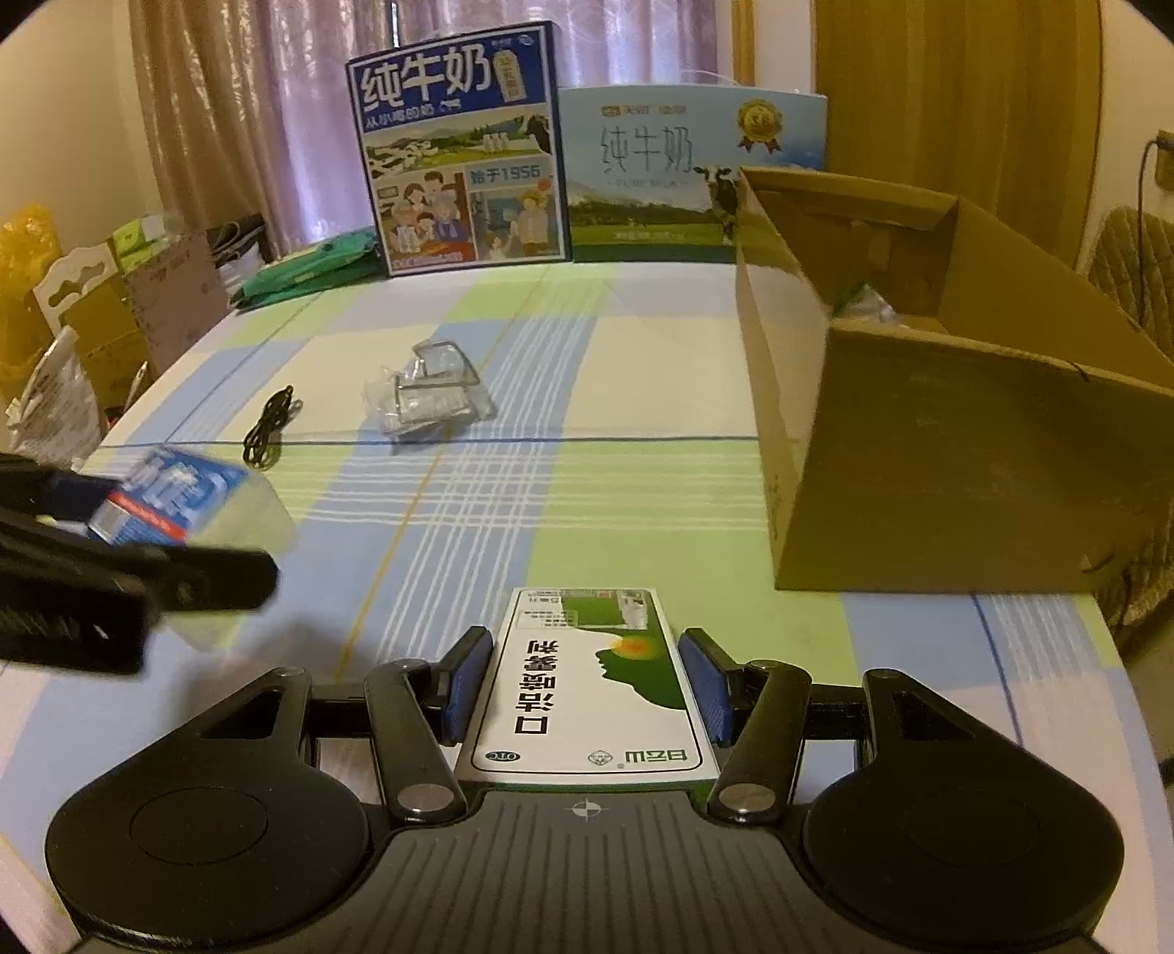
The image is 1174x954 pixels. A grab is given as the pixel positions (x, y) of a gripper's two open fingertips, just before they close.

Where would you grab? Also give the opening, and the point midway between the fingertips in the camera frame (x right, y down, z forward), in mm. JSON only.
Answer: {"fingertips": [[384, 412], [492, 380]], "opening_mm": 77, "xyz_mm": [-99, -76, 361]}

